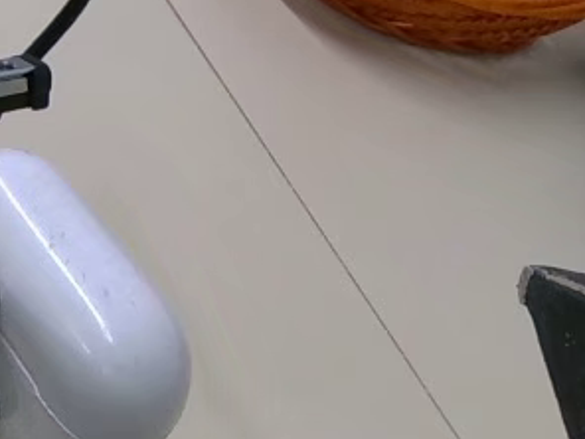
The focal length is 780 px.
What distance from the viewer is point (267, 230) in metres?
0.363

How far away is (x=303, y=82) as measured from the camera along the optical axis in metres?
0.456

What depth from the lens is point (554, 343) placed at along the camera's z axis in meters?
0.101

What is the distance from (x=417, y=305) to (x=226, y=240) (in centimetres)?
9.2

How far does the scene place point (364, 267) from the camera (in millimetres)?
365

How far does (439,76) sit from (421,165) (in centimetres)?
9.5

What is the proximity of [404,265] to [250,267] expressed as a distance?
0.255 ft

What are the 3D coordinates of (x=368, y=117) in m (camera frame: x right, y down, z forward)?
(0.043, -0.058, 0.450)

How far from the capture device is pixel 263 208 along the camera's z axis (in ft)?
1.224

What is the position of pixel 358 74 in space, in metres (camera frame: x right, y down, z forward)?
(0.039, -0.088, 0.479)

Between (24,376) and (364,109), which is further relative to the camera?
(364,109)

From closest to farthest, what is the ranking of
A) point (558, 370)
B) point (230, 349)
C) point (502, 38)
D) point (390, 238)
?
1. point (558, 370)
2. point (230, 349)
3. point (390, 238)
4. point (502, 38)

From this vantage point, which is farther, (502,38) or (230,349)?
(502,38)

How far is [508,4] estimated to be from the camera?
1.482 feet

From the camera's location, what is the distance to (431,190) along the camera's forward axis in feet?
1.379

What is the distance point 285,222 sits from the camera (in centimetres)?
37.1

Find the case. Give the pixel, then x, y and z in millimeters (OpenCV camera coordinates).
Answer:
(62, 321), at (-30, 13, 98)

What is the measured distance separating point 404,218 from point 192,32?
17.2 centimetres
